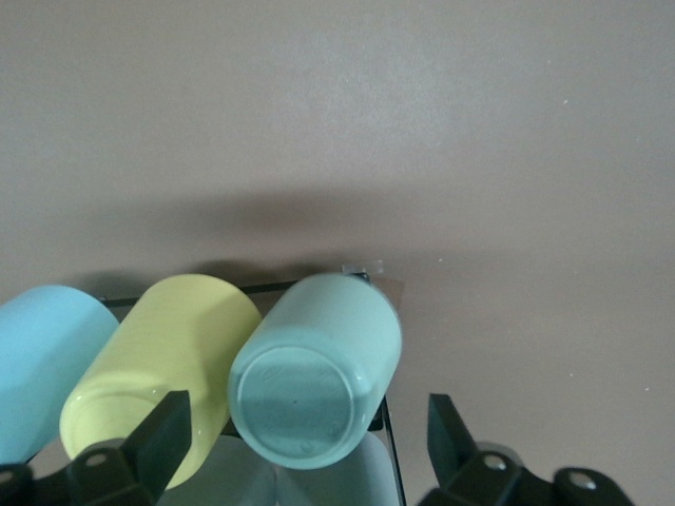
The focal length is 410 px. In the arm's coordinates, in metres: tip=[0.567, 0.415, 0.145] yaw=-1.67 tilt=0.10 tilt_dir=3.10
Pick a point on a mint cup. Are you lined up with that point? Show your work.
Mint cup: at (314, 383)
Spot straight below the gripper: (313, 402)
Offset right in the picture ≈ 0.001 m
Offset up in the picture ≈ 0.009 m
Picture right, in the arm's axes = (cos(yaw), sin(yaw)) = (cos(-1.67), sin(-1.67)) = (-0.099, -0.995)
Picture up, in the arm's axes = (-sin(yaw), cos(yaw)) = (0.995, -0.099)
Move = offset right × picture right + offset up × picture up = 0.001 × (-0.099, -0.995) + 0.009 × (0.995, -0.099) = (0.009, -0.002) m
Target = tip + move = (0.567, 0.415) + (0.009, -0.002) = (0.576, 0.413) m
Length of the move = √(0.009² + (-0.002)²) = 0.009 m
Lined up (within 0.02 m)? 0.009 < 0.02, so yes
